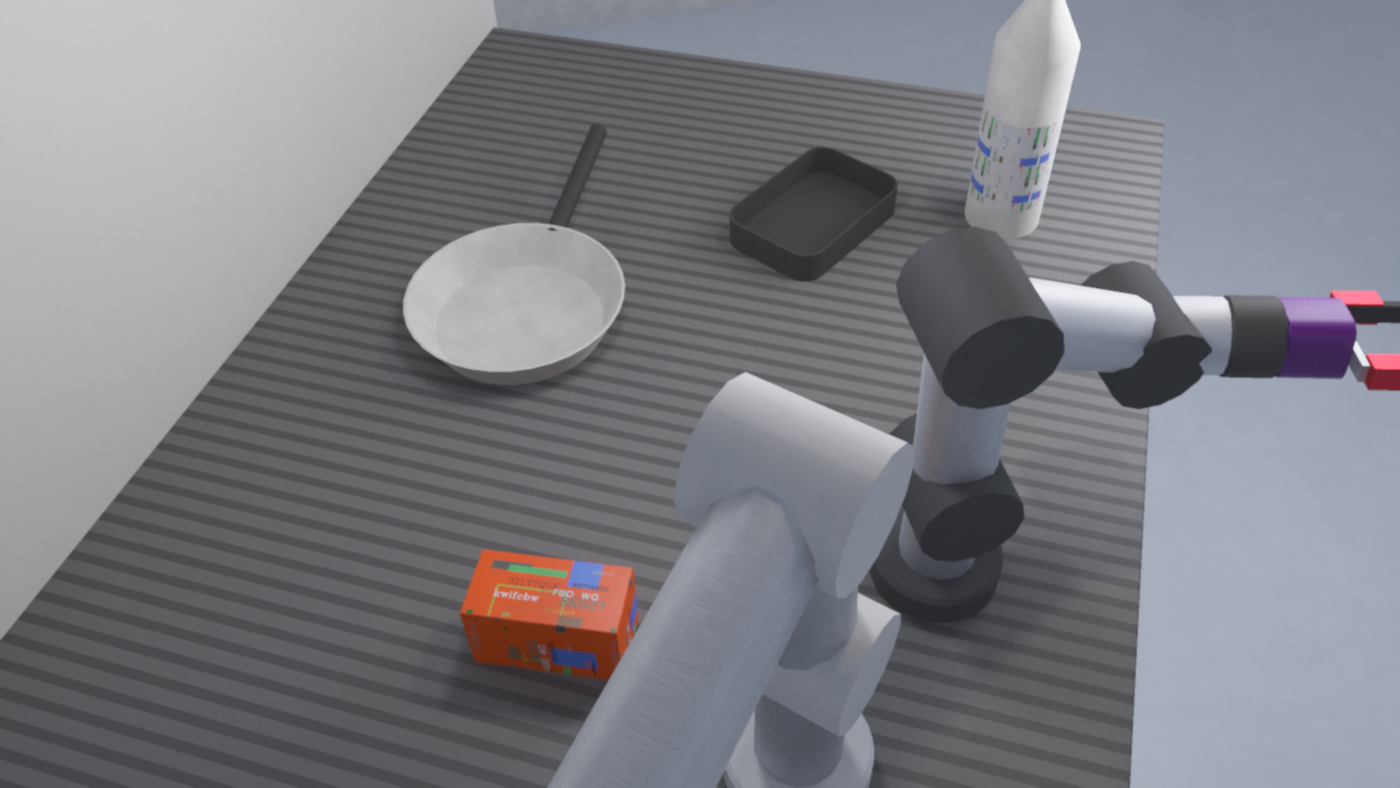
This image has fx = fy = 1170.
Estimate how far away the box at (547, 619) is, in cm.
101.3
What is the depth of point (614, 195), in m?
1.457
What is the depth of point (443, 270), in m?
1.323
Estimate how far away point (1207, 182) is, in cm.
262.3
